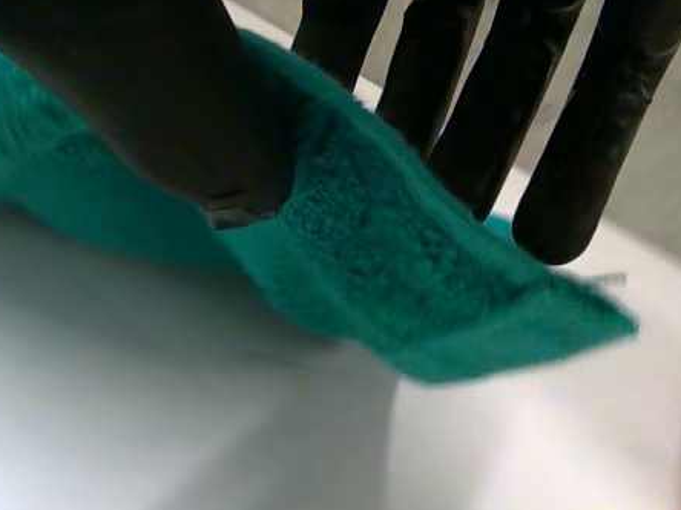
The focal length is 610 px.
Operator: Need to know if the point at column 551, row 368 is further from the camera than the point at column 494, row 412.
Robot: Yes.
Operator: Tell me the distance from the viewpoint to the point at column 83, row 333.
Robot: Close to 0.251 metres.
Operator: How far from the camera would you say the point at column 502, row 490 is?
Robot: The camera is 0.269 metres from the point at column 502, row 490.
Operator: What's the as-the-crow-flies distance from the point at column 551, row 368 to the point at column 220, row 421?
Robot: Approximately 0.213 metres.
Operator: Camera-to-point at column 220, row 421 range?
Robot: About 0.243 metres from the camera.
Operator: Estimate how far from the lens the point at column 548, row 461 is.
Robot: Somewhere near 0.295 metres.
